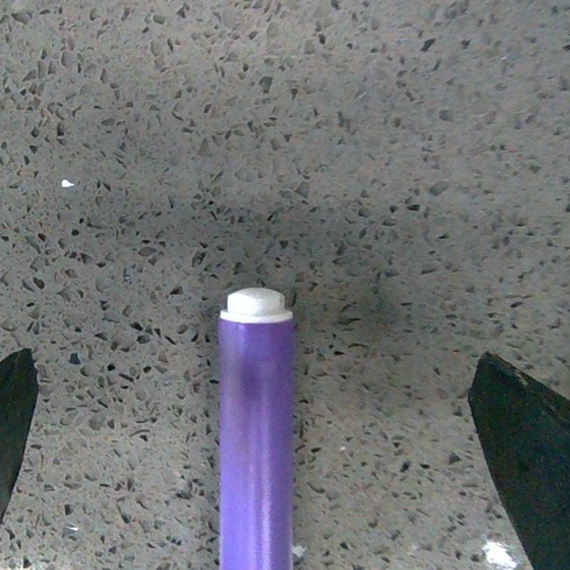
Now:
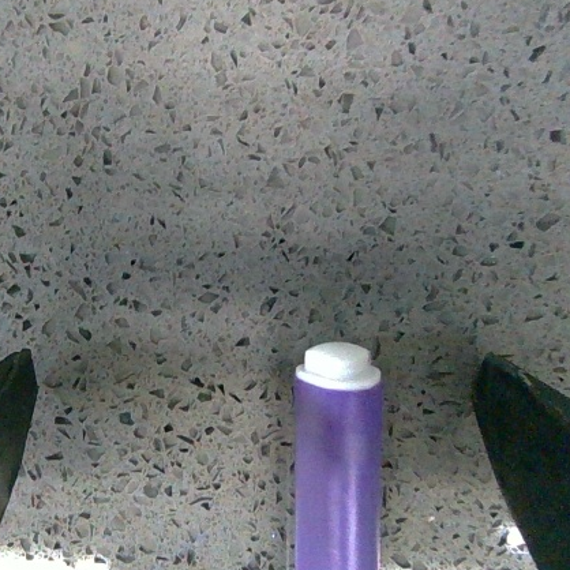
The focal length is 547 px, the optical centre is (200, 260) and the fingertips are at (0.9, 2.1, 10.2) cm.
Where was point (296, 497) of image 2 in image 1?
[222, 427]
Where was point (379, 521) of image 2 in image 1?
[295, 449]
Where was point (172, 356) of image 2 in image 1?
[115, 303]
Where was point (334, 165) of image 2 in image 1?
[256, 137]
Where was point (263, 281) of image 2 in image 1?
[195, 237]
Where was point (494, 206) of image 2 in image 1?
[393, 174]
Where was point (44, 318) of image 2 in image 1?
[3, 269]
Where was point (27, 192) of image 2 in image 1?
out of view
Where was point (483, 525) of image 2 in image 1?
[387, 454]
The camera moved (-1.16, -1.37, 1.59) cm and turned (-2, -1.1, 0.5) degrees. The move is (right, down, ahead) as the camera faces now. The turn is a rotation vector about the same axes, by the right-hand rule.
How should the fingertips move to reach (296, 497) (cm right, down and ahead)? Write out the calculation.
Match in image 1: (222, 427)
Lens distortion: small
With the camera's turn undone = (222, 427) rotated by (2, 1.1, -0.5) degrees = (234, 406)
Disparity in y = 406 − 497 = -91 px
Pixels from centre = 406 − 260 = 146 px
Depth = (focal length × move down − pixels from centre × move ahead) / disparity = (547 × (-1.37) − 146 × 1.59) / (-91) = (-749.39 − 232.14) / (-91) = -981.53 / (-91) = 10.8 cm
Right of the camera = (x − centre x) × depth / focal length = (296 − 200) × 10.8 / 547 = 1.9 cm
Down from the camera = (y − centre y) × depth / focal length = (497 − 260) × 10.8 / 547 = 4.7 cm
Offset = (right, down, depth) − fingertips = (1.9, 4.7, 10.8) − (0.9, 2.1, 10.2) = (1.0, 2.6, 0.6) cm
Between the fingers? no
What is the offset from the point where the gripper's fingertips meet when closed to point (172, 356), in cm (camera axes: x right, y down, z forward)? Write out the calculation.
Match in image 1: (115, 303)
Lens distortion: small
With the camera's turn undone = (115, 303) rotated by (2, 1.1, -0.5) degrees = (126, 284)
Disparity in y = 284 − 356 = -72 px
Pixels from centre = 284 − 260 = 24 px
Depth = (focal length × move down − pixels from centre × move ahead) / disparity = (547 × (-1.37) − 24 × 1.59) / (-72) = (-749.39 − 38.16) / (-72) = -787.55 / (-72) = 10.9 cm
Right of the camera = (x − centre x) × depth / focal length = (172 − 200) × 10.9 / 547 = -0.6 cm
Down from the camera = (y − centre y) × depth / focal length = (356 − 260) × 10.9 / 547 = 1.9 cm
Offset = (right, down, depth) − fingertips = (-0.6, 1.9, 10.9) − (0.9, 2.1, 10.2) = (-1.5, -0.2, 0.7) cm
Between the fingers? maybe
